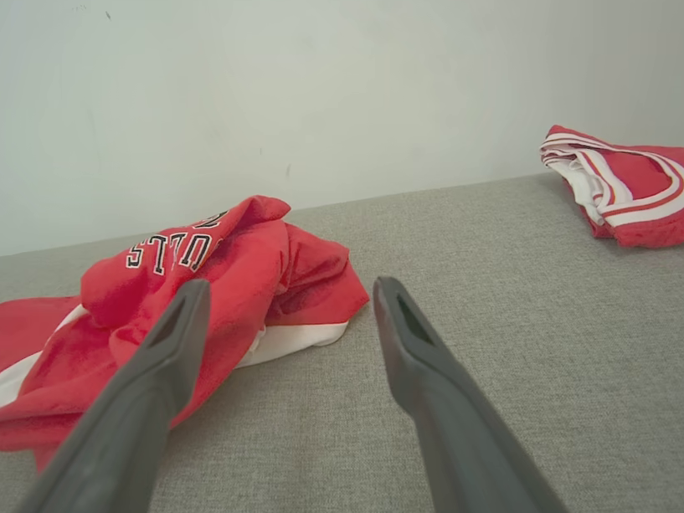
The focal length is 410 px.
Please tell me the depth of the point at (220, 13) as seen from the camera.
About 51.3 cm.
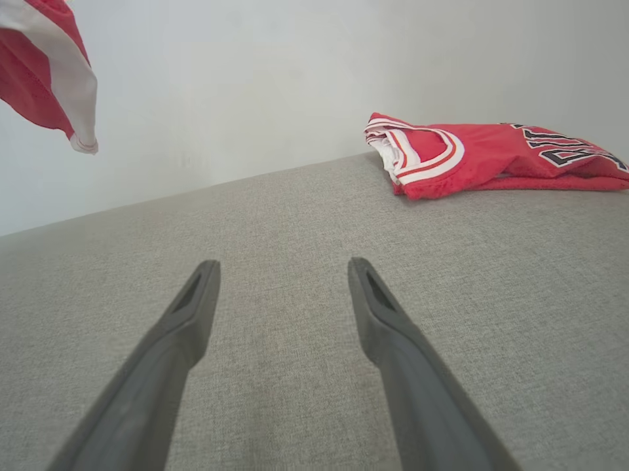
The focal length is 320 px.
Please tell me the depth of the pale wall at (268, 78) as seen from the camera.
About 52.2 cm.
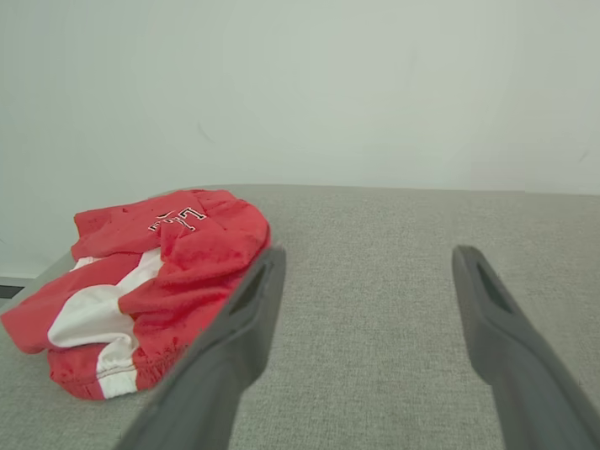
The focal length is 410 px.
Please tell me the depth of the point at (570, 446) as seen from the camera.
About 5.3 cm.
